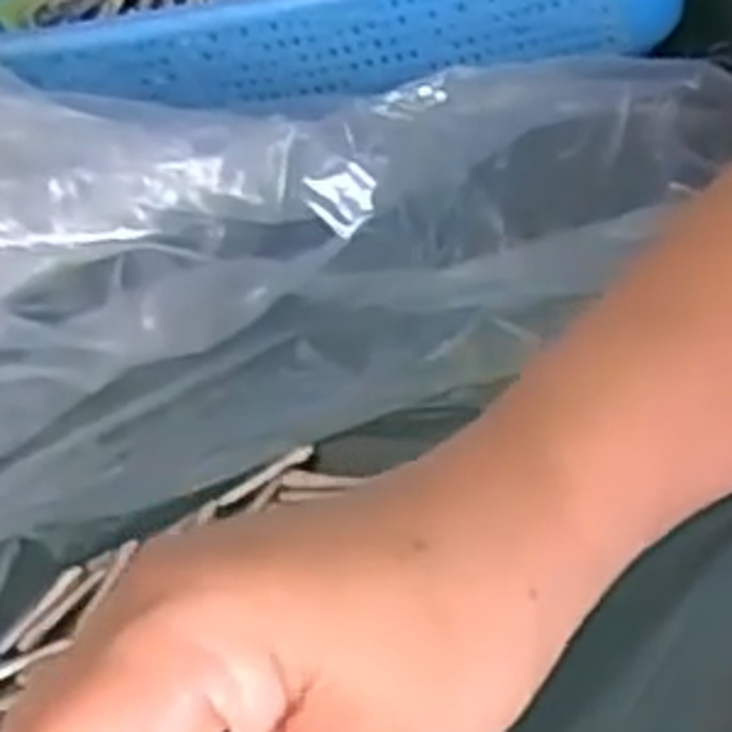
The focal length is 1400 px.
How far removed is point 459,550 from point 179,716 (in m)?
0.055

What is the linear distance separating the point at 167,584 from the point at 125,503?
145mm

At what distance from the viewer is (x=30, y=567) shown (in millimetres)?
391

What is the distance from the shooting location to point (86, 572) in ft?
1.290

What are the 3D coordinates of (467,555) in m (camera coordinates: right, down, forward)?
(0.019, 0.034, 0.256)

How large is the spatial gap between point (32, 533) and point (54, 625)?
2.6 centimetres

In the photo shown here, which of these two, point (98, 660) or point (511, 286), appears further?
point (511, 286)

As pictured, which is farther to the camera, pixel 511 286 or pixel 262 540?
pixel 511 286

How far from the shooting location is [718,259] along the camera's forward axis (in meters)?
0.331

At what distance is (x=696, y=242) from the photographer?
13.38 inches

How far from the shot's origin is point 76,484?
386 mm

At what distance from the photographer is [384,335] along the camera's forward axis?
0.398m

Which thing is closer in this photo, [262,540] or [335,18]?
[262,540]

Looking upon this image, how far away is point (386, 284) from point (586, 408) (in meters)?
0.123

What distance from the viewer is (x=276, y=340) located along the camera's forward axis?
395 mm

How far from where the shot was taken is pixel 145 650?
0.799 feet

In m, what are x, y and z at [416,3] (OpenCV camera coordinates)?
(0.015, -0.107, 0.407)

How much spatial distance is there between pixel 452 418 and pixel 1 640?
13.2 cm

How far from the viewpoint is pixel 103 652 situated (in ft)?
0.806

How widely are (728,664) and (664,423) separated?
7.2cm

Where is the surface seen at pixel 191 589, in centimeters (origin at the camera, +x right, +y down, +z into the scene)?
(-2.9, 3.8, 24.7)
